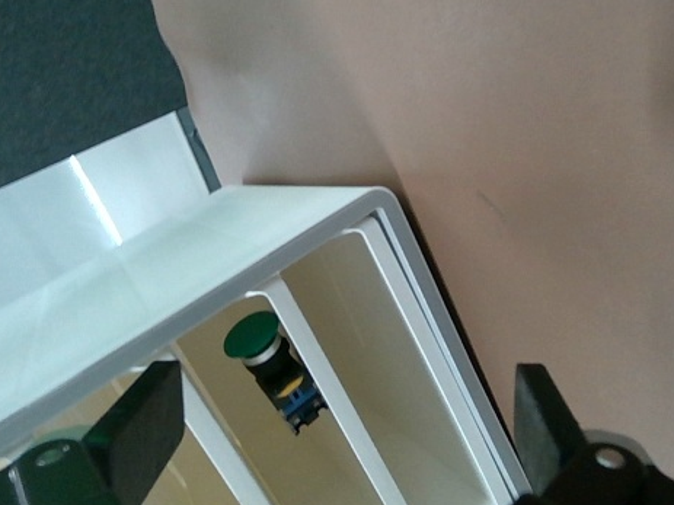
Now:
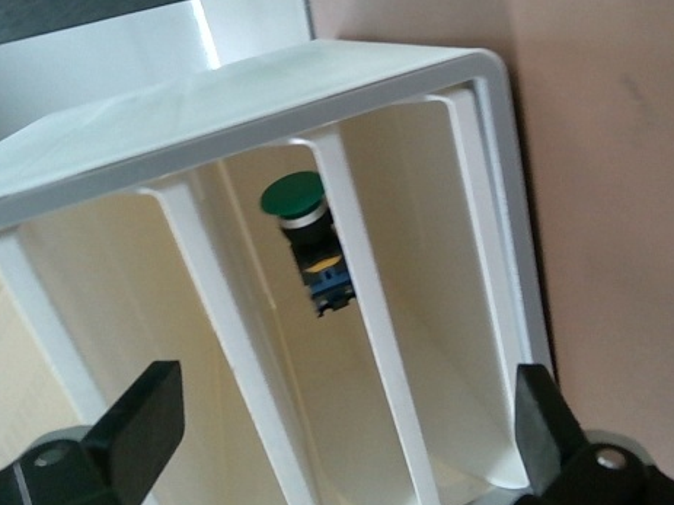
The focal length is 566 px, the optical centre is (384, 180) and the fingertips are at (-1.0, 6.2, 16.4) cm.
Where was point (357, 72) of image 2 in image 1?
[285, 225]
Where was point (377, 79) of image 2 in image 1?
[306, 229]
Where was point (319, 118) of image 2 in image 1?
[268, 271]
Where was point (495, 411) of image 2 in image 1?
[463, 469]
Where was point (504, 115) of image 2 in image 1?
[406, 231]
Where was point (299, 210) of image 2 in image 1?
[259, 347]
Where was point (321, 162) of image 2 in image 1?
[274, 305]
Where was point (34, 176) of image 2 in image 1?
[40, 384]
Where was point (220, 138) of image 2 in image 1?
[196, 308]
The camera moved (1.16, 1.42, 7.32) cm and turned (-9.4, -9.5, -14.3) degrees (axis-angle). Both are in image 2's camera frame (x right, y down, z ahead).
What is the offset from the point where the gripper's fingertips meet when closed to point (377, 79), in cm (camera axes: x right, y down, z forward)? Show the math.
Same point in image 1: (306, 229)
Lens distortion: small
With the camera's turn undone = (306, 229) rotated by (9.4, 9.5, 14.3) degrees = (401, 128)
Shift in y = 128 - 79 = 49 px
Pixels from centre = 128 - 180 = -52 px
Depth = (focal length × move down - pixels from centre × move ahead) / shift = (566 × 1.42 - (-52) × 7.32) / 49 = (803.72 - (-380.64)) / 49 = 1184.36 / 49 = 24.2 cm
Right of the camera = (x - centre x) × depth / focal length = (377 - 384) × 24.2 / 566 = -0.3 cm
Down from the camera = (y - centre y) × depth / focal length = (79 - 180) × 24.2 / 566 = -4.3 cm
From the fingertips = (right, down, depth) - fingertips = (-0.3, -4.3, 24.2) - (-1.0, 6.2, 16.4) = (0.7, -10.5, 7.8) cm
Is that point where the fingertips would close? no
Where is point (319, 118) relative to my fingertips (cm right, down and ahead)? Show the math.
Same point in image 1: (268, 271)
Lens distortion: small
With the camera's turn undone = (268, 271) rotated by (9.4, 9.5, 14.3) degrees = (356, 158)
Shift in y = 158 - 118 = 40 px
Pixels from centre = 158 - 180 = -22 px
Depth = (focal length × move down - pixels from centre × move ahead) / shift = (566 × 1.42 - (-22) × 7.32) / 40 = (803.72 - (-161.04)) / 40 = 964.76 / 40 = 24.1 cm
Right of the camera = (x - centre x) × depth / focal length = (319 - 384) × 24.1 / 566 = -2.8 cm
Down from the camera = (y - centre y) × depth / focal length = (118 - 180) × 24.1 / 566 = -2.6 cm
From the fingertips = (right, down, depth) - fingertips = (-2.8, -2.6, 24.1) - (-1.0, 6.2, 16.4) = (-1.8, -8.8, 7.7) cm
Is that point where the fingertips would close? no
